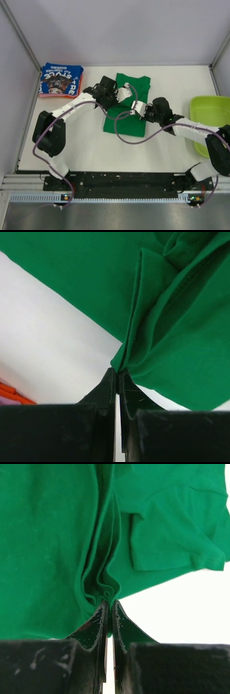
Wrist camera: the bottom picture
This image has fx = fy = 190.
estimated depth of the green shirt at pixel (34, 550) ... 17.9 cm
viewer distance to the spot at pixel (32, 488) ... 17.3 cm
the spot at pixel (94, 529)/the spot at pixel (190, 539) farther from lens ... the spot at pixel (190, 539)
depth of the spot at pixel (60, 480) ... 17.7 cm
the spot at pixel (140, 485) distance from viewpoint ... 22.9 cm
